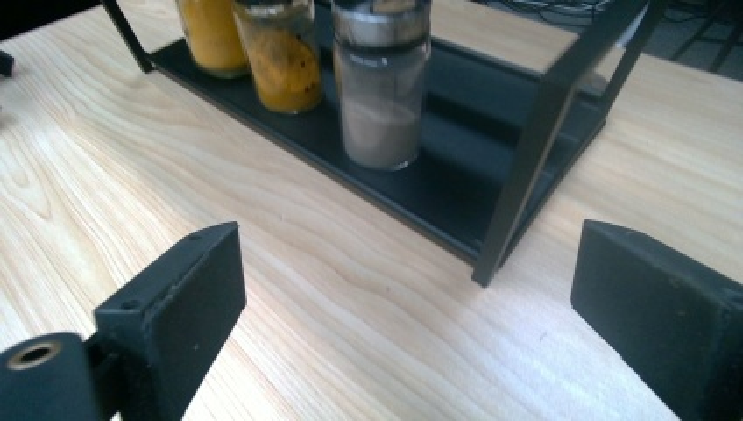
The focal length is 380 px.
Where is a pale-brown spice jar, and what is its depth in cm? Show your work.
Position in the image: (381, 83)
Edge pixels: (337, 85), (423, 85)
Size in pixels = 423 - 337 = 86 px
Physical size: about 5.4 cm
Distance = focal length * physical size / size in pixels = 380 * 5.4 / 86 = 23.9 cm
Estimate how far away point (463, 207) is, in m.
0.253
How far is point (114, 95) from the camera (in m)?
0.376
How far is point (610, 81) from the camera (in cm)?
30.2
